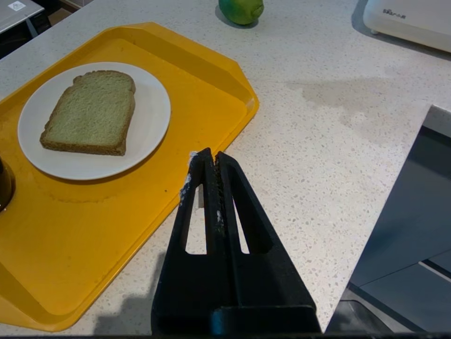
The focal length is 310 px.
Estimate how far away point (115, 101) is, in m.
0.410
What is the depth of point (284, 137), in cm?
41.2
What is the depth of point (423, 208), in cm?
60.2
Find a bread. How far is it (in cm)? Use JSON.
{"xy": [89, 118], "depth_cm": 39.3}
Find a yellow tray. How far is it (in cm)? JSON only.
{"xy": [29, 264], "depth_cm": 32.5}
